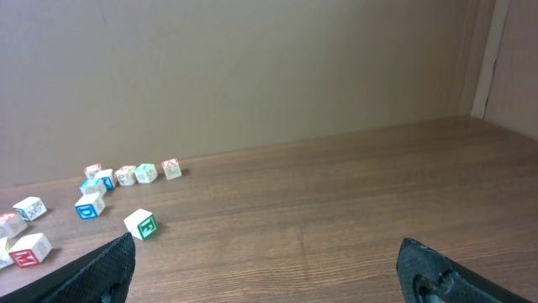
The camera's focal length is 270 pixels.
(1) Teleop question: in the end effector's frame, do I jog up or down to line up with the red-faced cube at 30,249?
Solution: To aim directly at the red-faced cube at 30,249, the end effector must shift, in its own frame, down.
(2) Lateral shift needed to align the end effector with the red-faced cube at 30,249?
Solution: Roughly 324mm to the left for the red-faced cube at 30,249.
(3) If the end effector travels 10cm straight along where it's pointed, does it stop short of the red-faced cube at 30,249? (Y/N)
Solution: Y
